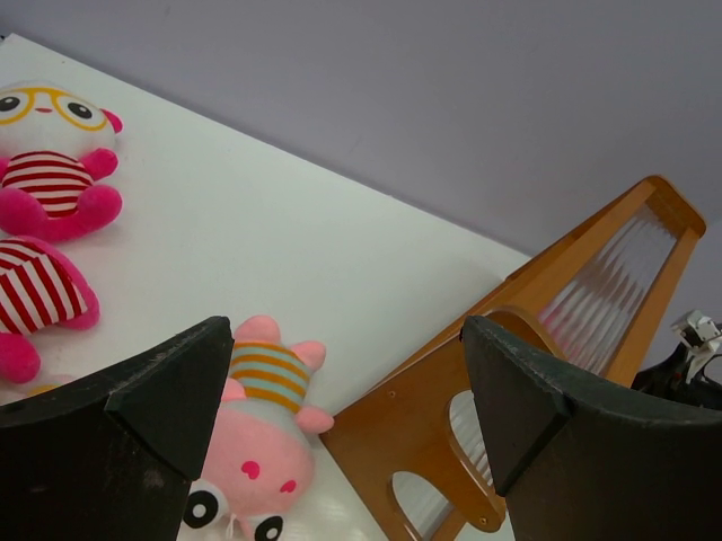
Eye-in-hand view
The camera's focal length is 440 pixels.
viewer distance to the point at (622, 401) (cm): 7.5
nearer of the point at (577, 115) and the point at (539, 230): point at (577, 115)
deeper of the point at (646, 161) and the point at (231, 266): point at (646, 161)
